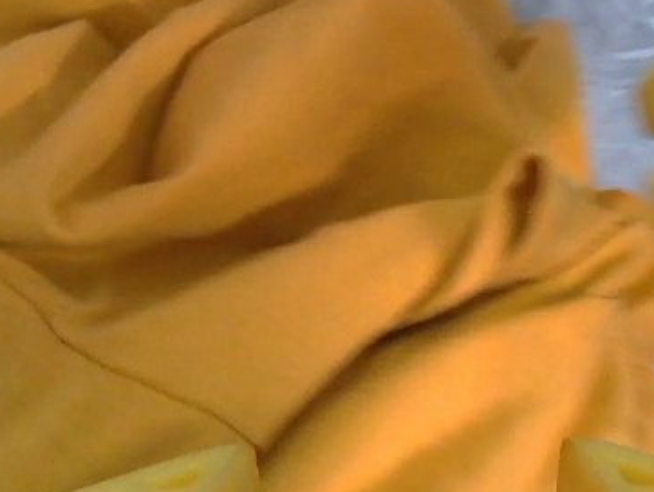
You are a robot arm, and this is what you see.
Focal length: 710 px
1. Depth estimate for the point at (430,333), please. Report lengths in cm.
15.3
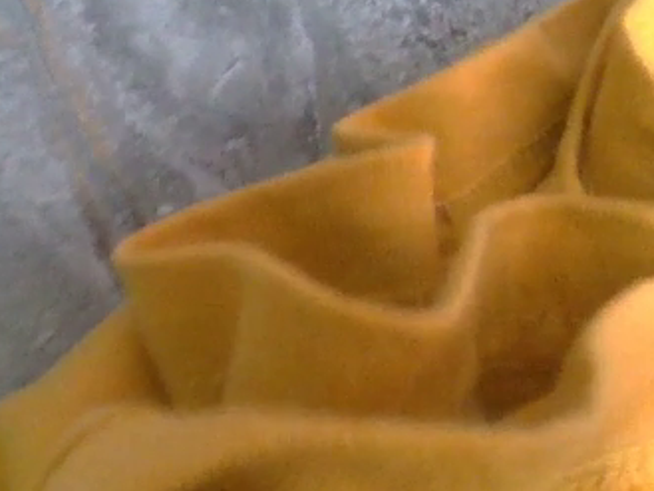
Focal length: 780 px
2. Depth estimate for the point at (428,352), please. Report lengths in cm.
8.1
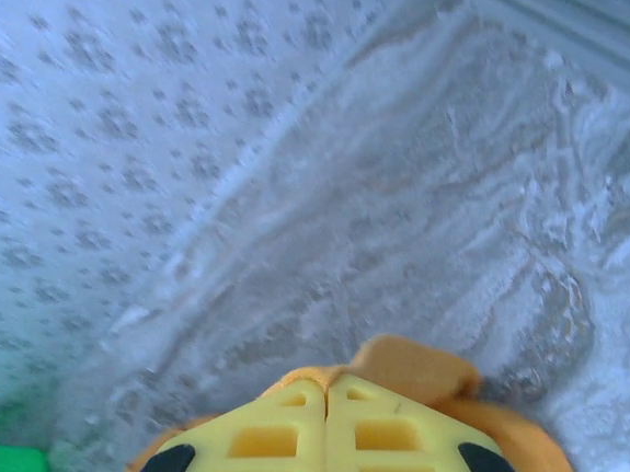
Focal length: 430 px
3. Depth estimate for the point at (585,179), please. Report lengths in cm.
34.1
